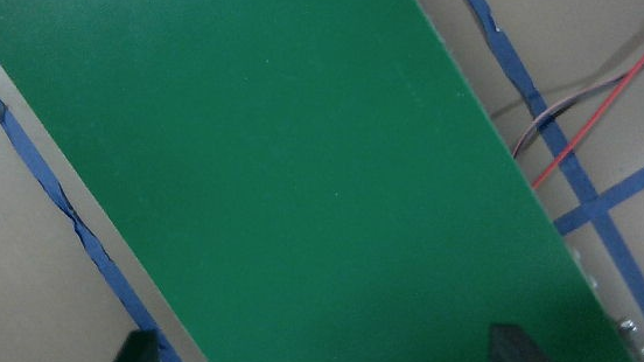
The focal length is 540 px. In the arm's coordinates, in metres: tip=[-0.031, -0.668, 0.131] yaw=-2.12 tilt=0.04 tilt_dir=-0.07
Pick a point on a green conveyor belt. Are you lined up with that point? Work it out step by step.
Green conveyor belt: pixel (209, 29)
Where the gripper would land: (312, 276)
Error right in the image ~ -0.038 m
Error up in the image ~ 0.099 m
Image right, in the arm's axes = (cos(yaw), sin(yaw)) = (cos(-2.12), sin(-2.12)) = (-0.522, -0.853)
Image up, in the arm's axes = (-sin(yaw), cos(yaw)) = (0.853, -0.522)
Move = error right * image right + error up * image up = -0.038 * (-0.522, -0.853) + 0.099 * (0.853, -0.522) = (0.104, -0.019) m
New position = tip + move = (-0.031, -0.668) + (0.104, -0.019) = (0.073, -0.687) m
Distance to move = sqrt(0.104**2 + (-0.019)**2) = 0.106 m
Lined up (within 0.02 m)? 0.106 >= 0.02, so no
